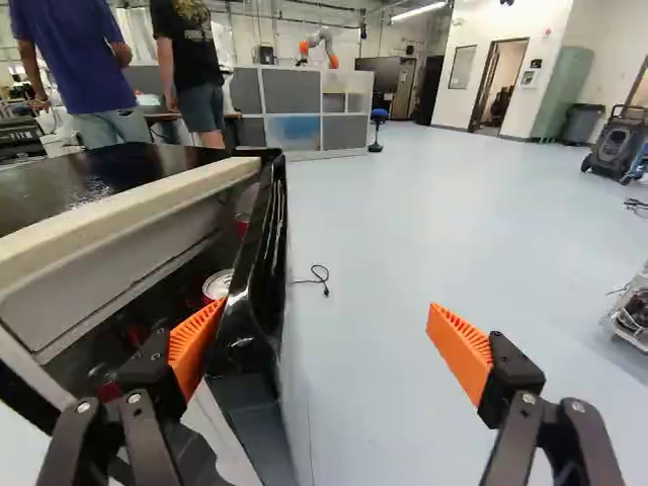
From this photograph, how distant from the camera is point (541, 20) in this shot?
14.715ft

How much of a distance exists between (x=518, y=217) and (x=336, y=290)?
77.15 inches

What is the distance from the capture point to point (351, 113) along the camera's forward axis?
12.416 feet

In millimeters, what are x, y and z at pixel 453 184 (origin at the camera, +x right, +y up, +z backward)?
(1441, 823, -2902)

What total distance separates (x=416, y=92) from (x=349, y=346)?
9.055 m

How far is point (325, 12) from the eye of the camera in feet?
20.954

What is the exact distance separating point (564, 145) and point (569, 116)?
27.30 inches

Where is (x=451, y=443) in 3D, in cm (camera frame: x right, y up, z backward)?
(36.1, -58.5, -73.2)

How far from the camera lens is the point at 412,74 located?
7.411 meters

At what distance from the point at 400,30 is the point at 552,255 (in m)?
8.406

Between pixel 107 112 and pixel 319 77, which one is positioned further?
pixel 319 77

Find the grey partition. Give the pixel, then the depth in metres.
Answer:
[295, 106], 3.376 metres

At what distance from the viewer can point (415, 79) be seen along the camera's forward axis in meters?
7.533

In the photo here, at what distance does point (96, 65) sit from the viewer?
128.3cm

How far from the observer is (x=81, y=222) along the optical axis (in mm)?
226

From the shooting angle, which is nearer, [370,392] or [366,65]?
[370,392]

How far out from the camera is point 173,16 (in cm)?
142.3

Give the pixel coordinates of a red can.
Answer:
(241,222)
